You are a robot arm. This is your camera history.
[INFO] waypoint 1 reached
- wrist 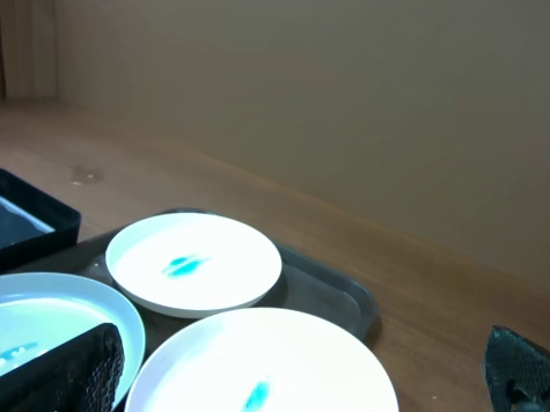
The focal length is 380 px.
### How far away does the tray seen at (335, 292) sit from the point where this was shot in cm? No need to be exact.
43 centimetres

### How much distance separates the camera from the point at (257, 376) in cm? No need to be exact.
31 centimetres

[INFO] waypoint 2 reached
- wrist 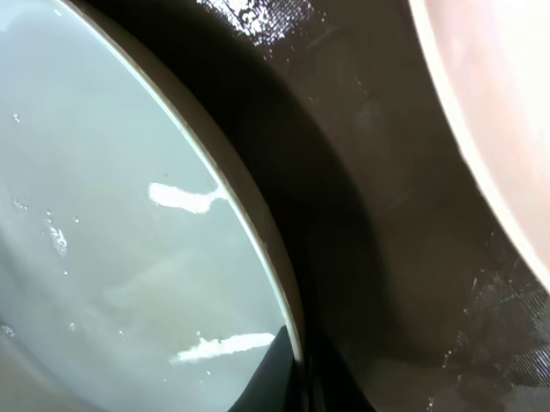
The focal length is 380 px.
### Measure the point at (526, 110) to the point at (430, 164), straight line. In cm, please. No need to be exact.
2 centimetres

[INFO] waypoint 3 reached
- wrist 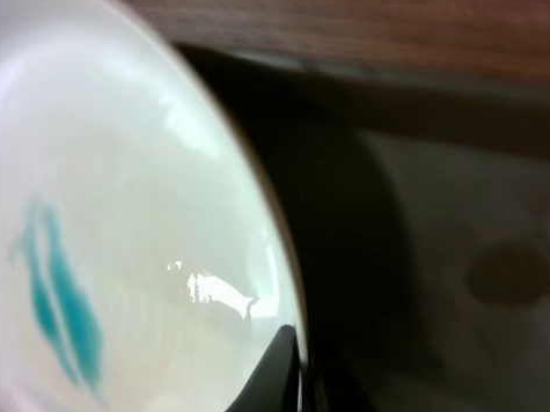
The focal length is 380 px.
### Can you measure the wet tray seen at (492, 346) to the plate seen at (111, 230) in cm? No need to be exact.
12 centimetres

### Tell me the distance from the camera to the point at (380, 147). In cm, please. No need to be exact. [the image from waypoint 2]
7 centimetres

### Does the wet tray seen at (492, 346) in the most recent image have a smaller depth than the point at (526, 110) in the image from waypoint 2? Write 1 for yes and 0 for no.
0

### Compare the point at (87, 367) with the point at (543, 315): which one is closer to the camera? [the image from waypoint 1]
the point at (87, 367)

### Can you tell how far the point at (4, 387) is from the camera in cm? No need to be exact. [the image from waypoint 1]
7 centimetres

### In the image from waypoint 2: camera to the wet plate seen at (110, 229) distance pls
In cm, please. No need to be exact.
12 centimetres

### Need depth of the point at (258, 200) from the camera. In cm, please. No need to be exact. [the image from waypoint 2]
8 centimetres

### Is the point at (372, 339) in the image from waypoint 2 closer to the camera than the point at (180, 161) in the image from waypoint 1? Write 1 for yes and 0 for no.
1

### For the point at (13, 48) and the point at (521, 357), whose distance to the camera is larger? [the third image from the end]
the point at (13, 48)

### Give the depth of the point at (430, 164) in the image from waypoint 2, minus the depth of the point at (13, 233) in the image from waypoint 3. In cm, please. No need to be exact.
-9 centimetres

